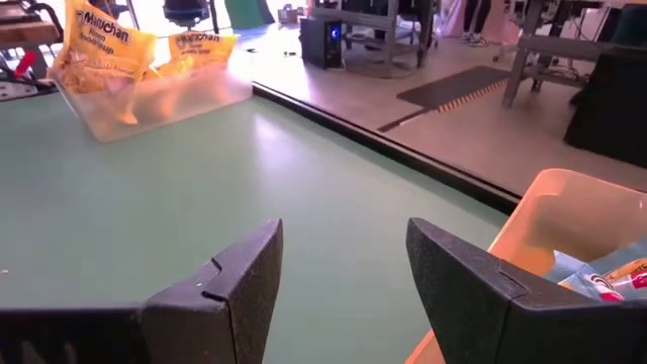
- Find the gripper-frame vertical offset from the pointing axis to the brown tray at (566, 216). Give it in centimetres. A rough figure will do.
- down by 5 cm
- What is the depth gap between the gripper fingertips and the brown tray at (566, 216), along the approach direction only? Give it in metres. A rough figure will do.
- 0.12 m
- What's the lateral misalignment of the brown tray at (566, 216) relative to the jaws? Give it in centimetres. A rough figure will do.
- right by 16 cm
